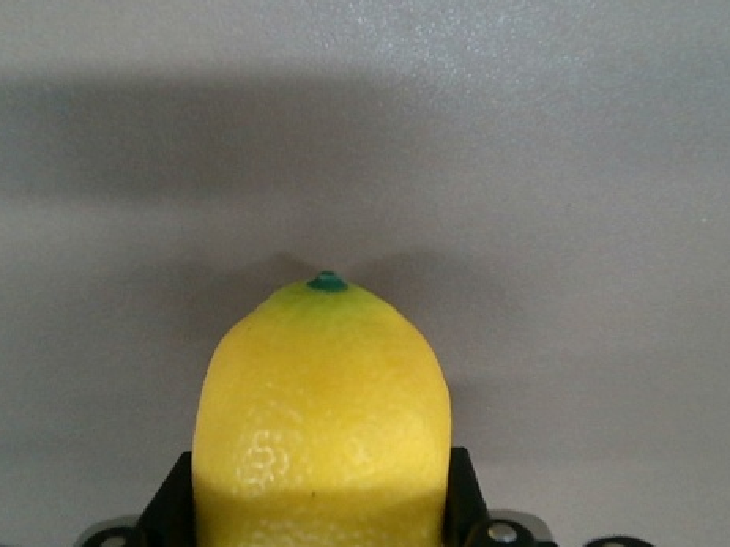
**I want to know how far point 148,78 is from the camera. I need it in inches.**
5.9

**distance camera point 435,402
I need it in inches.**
5.6

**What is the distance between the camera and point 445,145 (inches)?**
6.3

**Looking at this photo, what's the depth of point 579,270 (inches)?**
6.8

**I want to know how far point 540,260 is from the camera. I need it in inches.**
6.7

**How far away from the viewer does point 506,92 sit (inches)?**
6.2

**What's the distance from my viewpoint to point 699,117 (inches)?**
6.4

